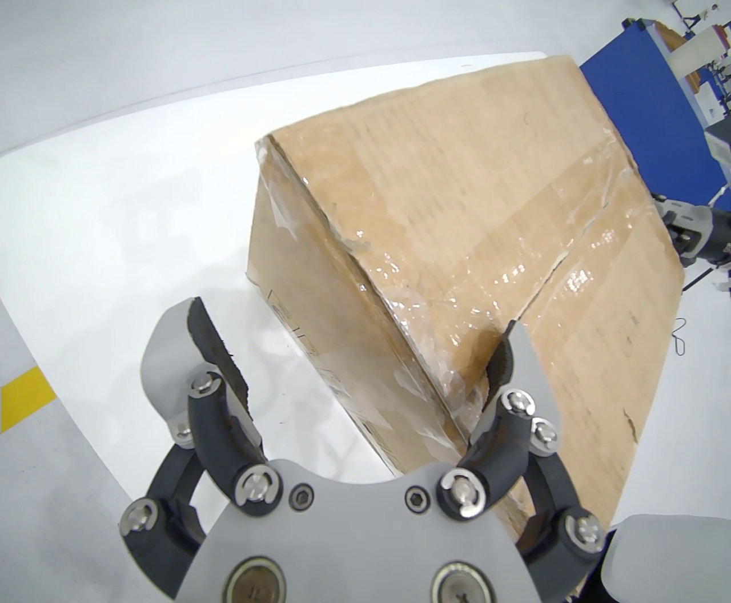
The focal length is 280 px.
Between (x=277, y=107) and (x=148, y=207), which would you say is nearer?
(x=148, y=207)

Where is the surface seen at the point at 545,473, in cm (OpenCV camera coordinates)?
(5.3, 4.6, 7.3)

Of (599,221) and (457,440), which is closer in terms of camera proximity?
(457,440)

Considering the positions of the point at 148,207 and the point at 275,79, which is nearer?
the point at 148,207

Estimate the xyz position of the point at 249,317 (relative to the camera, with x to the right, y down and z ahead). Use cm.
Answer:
(-8.8, 0.8, 22.8)

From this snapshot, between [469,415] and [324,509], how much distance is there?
6.8 centimetres

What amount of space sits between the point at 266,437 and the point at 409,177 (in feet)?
0.690

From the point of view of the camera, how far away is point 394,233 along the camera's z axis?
0.339 ft

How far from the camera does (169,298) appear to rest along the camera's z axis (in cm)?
20.6

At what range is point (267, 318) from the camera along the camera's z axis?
0.765 ft

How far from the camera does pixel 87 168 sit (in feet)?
0.648

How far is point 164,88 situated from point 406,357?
1.281 meters

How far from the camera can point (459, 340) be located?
107 mm

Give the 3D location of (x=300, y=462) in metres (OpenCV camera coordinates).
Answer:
(-0.045, 0.128, 0.222)

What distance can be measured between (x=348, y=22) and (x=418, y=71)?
1.404m

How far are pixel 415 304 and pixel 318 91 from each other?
32.1 centimetres

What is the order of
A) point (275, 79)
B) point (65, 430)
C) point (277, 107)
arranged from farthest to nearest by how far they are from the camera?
point (275, 79) > point (277, 107) > point (65, 430)

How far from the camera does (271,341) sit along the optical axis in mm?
231

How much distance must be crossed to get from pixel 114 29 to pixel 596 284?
1.536 meters

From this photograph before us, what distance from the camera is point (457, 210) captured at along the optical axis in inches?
4.77

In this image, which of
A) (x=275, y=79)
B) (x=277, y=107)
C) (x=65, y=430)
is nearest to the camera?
(x=65, y=430)

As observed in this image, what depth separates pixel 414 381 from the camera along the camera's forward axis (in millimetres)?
105

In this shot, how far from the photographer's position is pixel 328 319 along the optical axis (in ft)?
0.442
